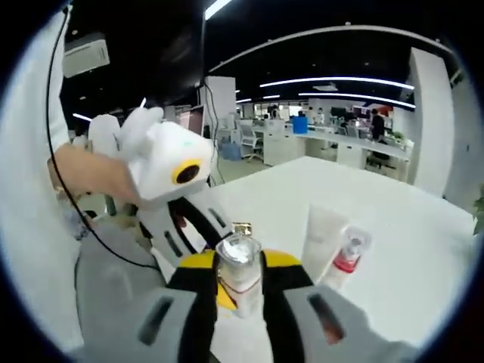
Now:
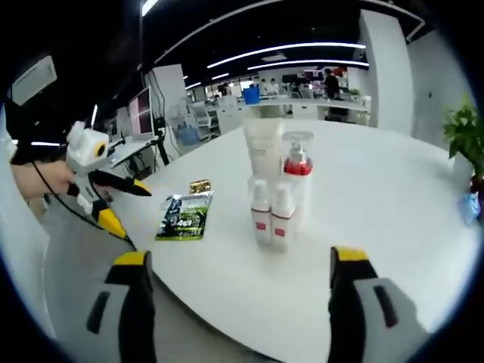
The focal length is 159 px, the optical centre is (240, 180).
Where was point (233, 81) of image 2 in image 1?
[283, 103]
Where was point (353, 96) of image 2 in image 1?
[396, 139]
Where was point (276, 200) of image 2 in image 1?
hidden
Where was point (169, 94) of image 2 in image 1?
[218, 105]
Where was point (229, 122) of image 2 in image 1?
[274, 147]
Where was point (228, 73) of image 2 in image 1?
[278, 95]
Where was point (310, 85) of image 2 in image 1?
[357, 122]
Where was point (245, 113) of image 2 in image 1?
[291, 141]
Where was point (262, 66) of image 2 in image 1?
[312, 94]
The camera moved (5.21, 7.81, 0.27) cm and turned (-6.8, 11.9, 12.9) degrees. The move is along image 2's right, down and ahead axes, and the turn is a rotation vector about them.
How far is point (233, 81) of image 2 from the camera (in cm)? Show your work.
Same point in image 1: (283, 103)
Lens distortion: too large to triangulate
Depth by eye ≈ 511.0 cm
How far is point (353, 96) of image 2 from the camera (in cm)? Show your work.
Same point in image 1: (396, 139)
Lens distortion: too large to triangulate
Depth by eye ≈ 323.9 cm
